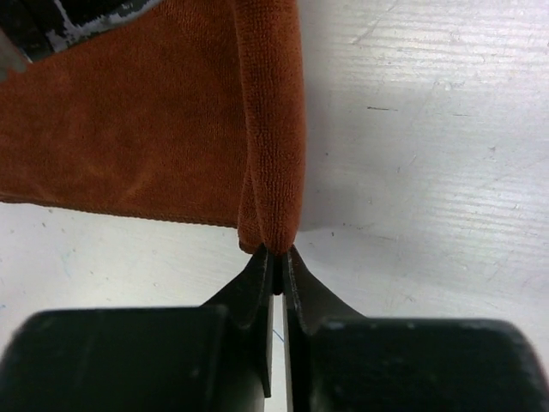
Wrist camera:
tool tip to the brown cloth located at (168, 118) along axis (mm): 71
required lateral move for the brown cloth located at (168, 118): left
